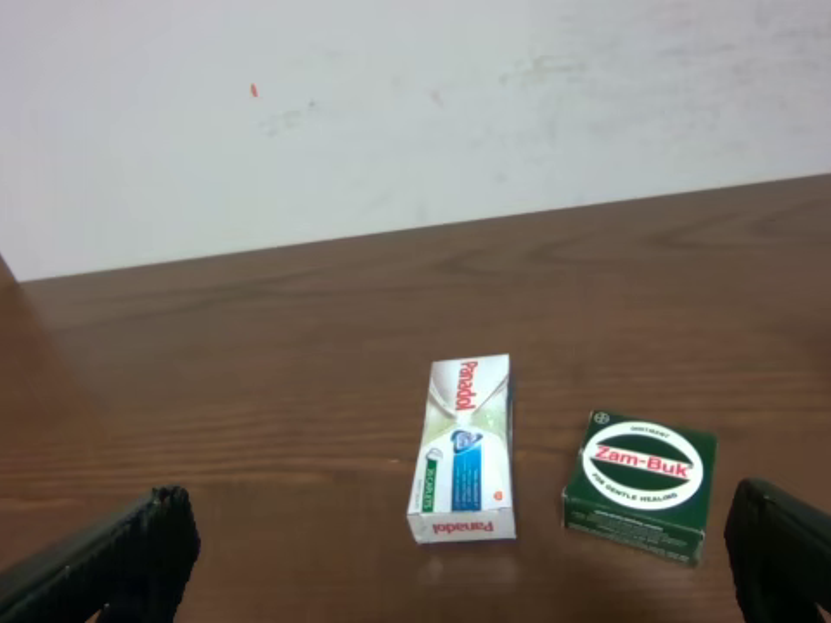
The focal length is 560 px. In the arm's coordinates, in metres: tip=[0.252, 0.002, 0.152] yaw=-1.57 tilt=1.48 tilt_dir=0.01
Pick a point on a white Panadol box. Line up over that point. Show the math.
White Panadol box: pixel (461, 500)
Where the gripper would land: below the image
Error right in the image ≈ -0.010 m
Error up in the image ≈ 0.118 m
Image right, in the arm's axes = (cos(yaw), sin(yaw)) = (cos(-1.57), sin(-1.57)) = (0.001, -1.000)
Image up, in the arm's axes = (-sin(yaw), cos(yaw)) = (1.000, 0.001)
Move = error right × image right + error up × image up = -0.010 × (0.001, -1.000) + 0.118 × (1.000, 0.001) = (0.118, 0.010) m
Target = tip + move = (0.252, 0.002) + (0.118, 0.010) = (0.370, 0.012) m
Distance to move = √(0.118² + 0.010²) = 0.118 m
Lined up already (within 0.02 m)? 0.118 ≥ 0.02, so no
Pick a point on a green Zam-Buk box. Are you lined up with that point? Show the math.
Green Zam-Buk box: pixel (641, 478)
Where the gripper would land: below the image
Error right in the image ≈ 0.076 m
Error up in the image ≈ 0.122 m
Image right, in the arm's axes = (cos(yaw), sin(yaw)) = (cos(-1.57), sin(-1.57)) = (0.001, -1.000)
Image up, in the arm's axes = (-sin(yaw), cos(yaw)) = (1.000, 0.001)
Move = error right × image right + error up × image up = 0.076 × (0.001, -1.000) + 0.122 × (1.000, 0.001) = (0.122, -0.076) m
Target = tip + move = (0.252, 0.002) + (0.122, -0.076) = (0.374, -0.074) m
Distance to move = √(0.122² + (-0.076)²) = 0.144 m
Lined up (within 0.02 m)? 0.144 ≥ 0.02, so no
